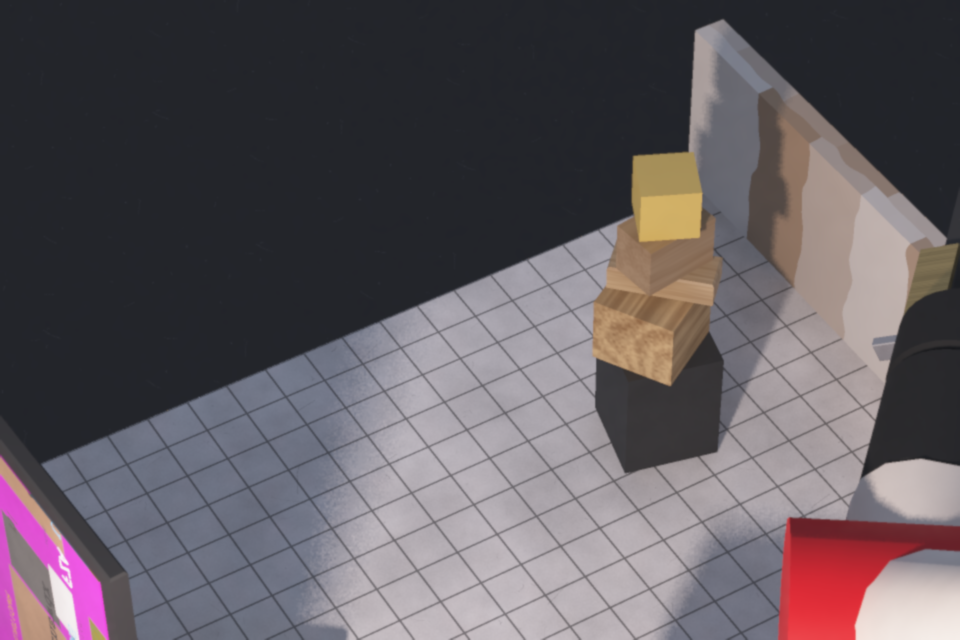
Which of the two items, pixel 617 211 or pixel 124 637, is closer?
pixel 124 637

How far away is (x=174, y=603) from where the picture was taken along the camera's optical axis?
1663mm

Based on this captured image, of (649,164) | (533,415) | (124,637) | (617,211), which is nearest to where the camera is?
(124,637)

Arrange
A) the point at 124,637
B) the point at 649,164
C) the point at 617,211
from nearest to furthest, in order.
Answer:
the point at 124,637 < the point at 649,164 < the point at 617,211

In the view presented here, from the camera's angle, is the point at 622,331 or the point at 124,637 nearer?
the point at 124,637

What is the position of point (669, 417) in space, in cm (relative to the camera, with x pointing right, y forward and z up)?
(10.7, 170.5, -5.5)

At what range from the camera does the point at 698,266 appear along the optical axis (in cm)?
165.1

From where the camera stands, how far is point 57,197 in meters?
3.155

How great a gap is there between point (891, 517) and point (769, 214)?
517mm

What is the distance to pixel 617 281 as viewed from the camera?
1.659 m

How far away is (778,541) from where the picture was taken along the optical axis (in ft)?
5.548

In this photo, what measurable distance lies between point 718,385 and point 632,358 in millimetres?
58

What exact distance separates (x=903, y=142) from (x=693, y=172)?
5.350 ft

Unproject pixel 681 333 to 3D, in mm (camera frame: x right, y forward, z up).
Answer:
(110, 1655, -7)

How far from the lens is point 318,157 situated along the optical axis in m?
3.195

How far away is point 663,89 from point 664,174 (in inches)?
65.69

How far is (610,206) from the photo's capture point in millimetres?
3138

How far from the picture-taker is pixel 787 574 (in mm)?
1315

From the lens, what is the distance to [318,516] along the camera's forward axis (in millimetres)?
1707

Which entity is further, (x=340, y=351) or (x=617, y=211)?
(x=617, y=211)

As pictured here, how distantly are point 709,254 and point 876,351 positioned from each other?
0.643ft

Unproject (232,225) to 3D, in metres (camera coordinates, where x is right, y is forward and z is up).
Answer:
(-0.255, 3.123, 0.097)

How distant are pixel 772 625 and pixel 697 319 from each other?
0.173m
